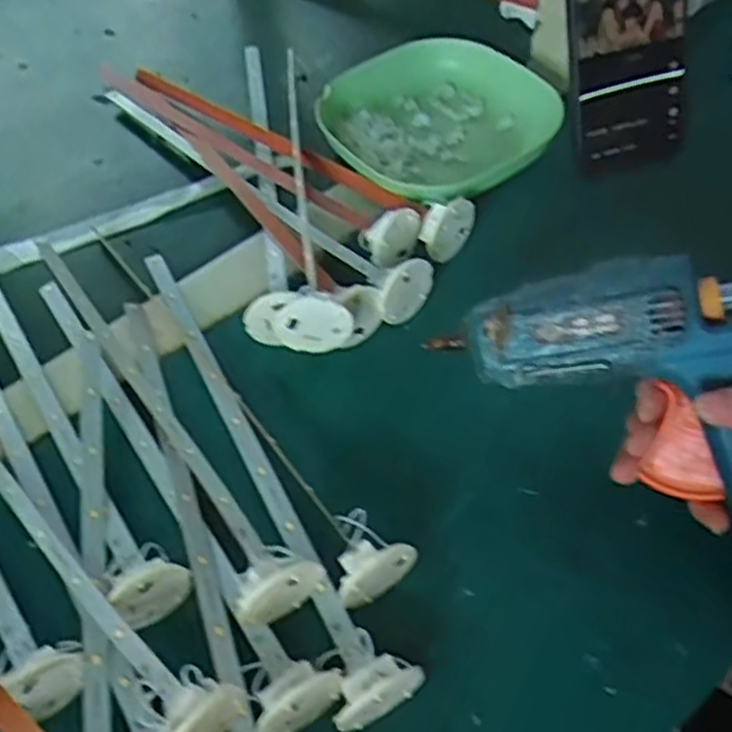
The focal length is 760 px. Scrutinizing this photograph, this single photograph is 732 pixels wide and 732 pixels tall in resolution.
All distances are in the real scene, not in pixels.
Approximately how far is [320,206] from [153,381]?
152 millimetres

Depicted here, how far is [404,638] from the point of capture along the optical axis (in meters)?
0.334

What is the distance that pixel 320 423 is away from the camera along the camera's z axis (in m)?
0.406

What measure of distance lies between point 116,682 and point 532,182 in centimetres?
36.7

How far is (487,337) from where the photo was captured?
1.154 feet

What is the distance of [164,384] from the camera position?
40.4cm

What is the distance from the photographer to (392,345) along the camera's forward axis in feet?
1.398

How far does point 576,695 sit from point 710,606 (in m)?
0.073

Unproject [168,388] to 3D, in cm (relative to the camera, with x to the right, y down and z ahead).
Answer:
(-10.5, 1.2, 40.3)

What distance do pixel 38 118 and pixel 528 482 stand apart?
44.3cm

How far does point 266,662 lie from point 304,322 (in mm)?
160

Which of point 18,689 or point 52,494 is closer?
point 18,689

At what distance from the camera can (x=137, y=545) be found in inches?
13.64

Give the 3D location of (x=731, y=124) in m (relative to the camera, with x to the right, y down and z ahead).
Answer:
(0.253, -0.167, 0.523)

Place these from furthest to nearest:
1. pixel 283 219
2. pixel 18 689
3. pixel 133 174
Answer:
pixel 133 174
pixel 283 219
pixel 18 689

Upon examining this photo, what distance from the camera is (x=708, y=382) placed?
322 mm

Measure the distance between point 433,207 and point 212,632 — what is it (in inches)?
10.44

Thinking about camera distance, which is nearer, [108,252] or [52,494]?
[52,494]

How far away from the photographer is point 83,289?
451mm

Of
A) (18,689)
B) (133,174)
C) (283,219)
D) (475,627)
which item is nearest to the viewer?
(18,689)

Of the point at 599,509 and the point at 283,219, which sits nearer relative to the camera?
the point at 599,509

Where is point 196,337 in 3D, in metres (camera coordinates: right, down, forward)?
(-0.095, -0.016, 0.425)

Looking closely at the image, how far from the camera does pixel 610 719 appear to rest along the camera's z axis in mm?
318
